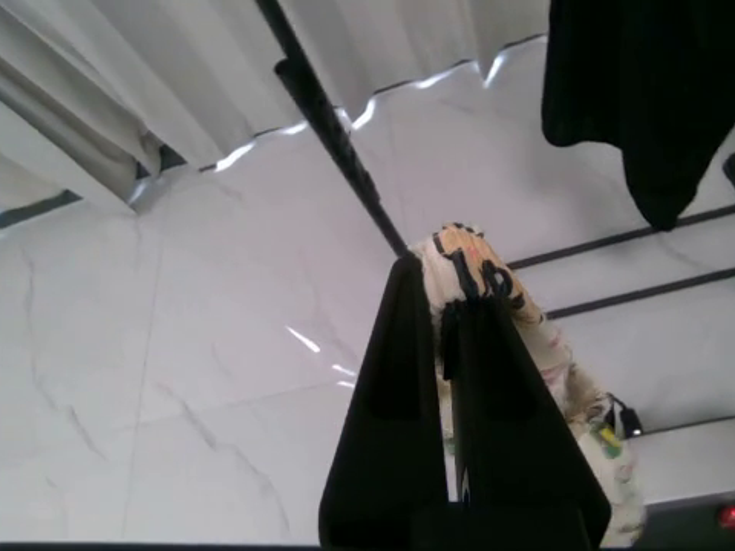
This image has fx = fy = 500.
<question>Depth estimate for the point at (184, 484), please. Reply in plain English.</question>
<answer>Estimated at 1.18 meters.</answer>
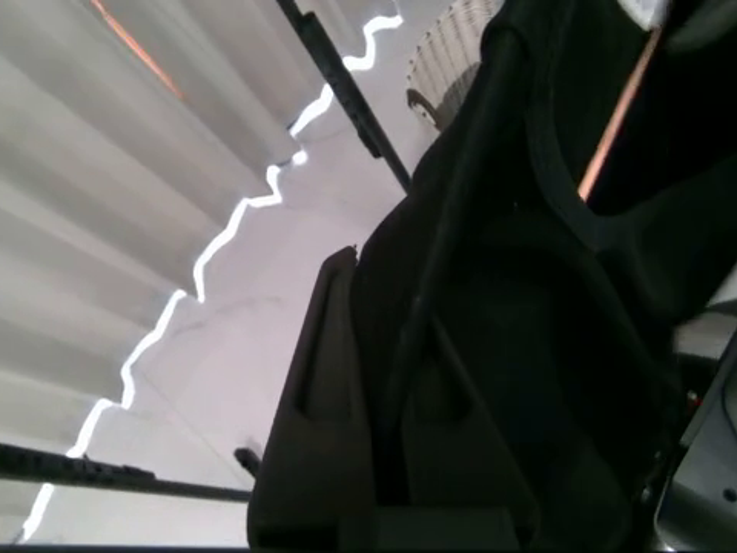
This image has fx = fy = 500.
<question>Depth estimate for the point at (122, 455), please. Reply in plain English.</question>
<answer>Estimated at 1.41 meters.</answer>
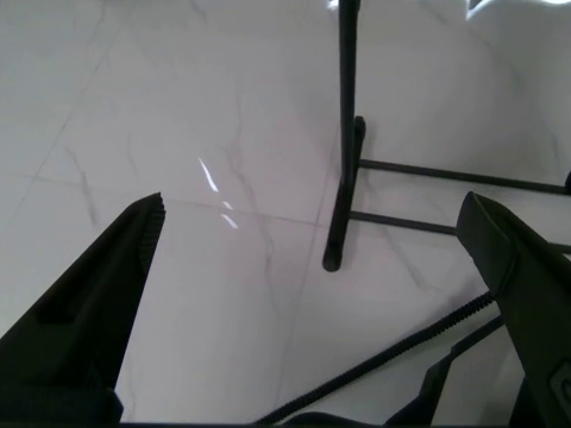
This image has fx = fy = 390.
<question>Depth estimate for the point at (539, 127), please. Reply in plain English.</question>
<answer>Estimated at 0.95 meters.</answer>
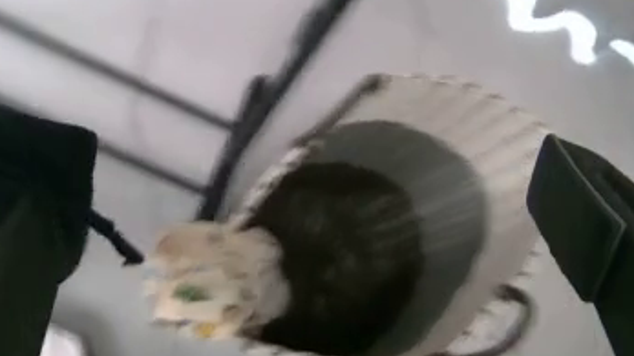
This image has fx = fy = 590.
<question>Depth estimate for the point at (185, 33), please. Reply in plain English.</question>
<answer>Estimated at 1.16 meters.</answer>
